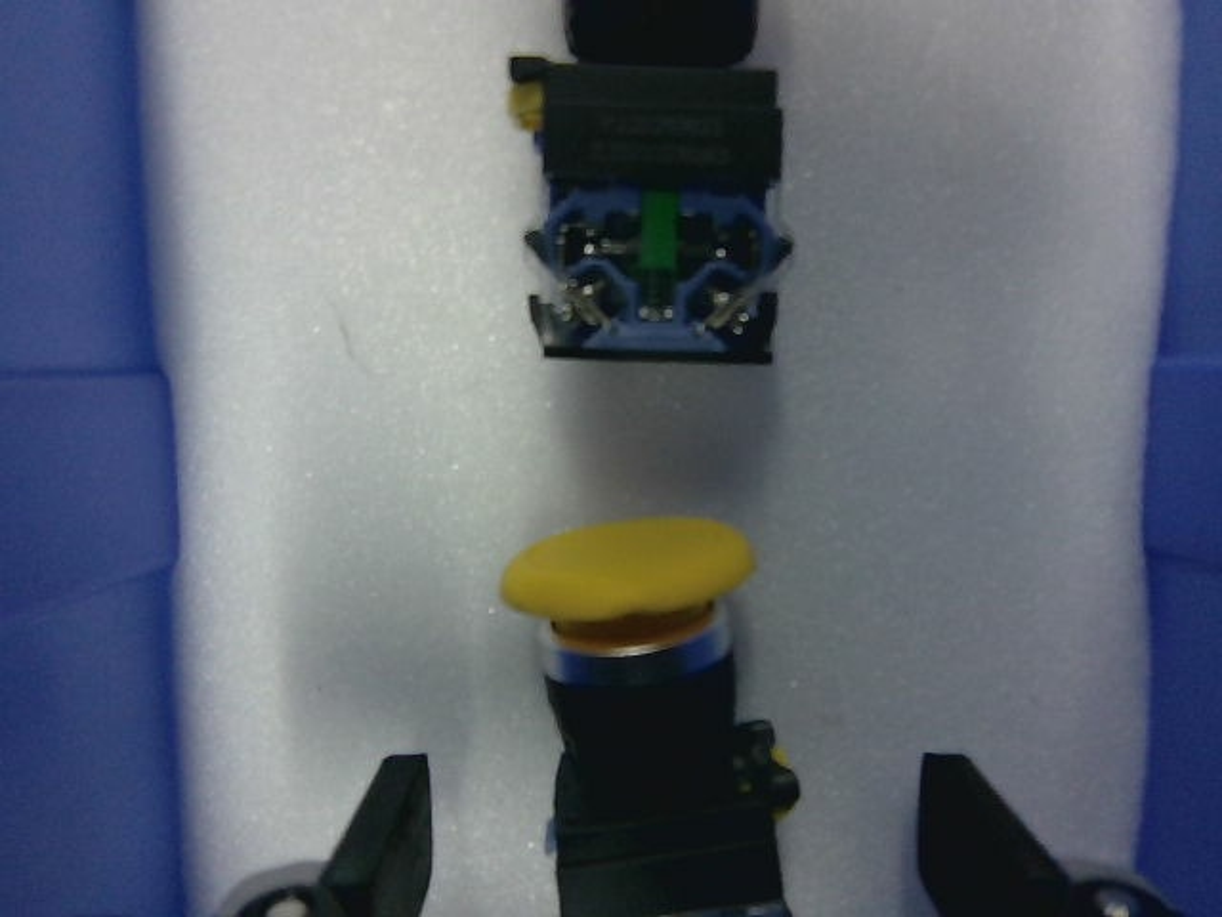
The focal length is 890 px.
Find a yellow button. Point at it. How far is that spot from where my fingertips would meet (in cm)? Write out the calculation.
Where the fingertips would meet: pixel (684, 779), depth: about 16.0 cm
Yellow button: pixel (608, 572), depth: about 13.4 cm
Forward = object depth - fingertip depth = 13.4 - 16.0 = -2.6 cm
Right of the fingertips: about -1.4 cm
Down from the fingertips: about -4.1 cm
Total distance = sqrt(forward^2 + right^2 + down^2) = sqrt((-2.6)^2 + (-1.4)^2 + (-4.1)^2) = 5.1 cm
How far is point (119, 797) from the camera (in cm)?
14.1
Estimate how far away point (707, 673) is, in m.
0.130
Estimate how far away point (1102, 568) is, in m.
0.156
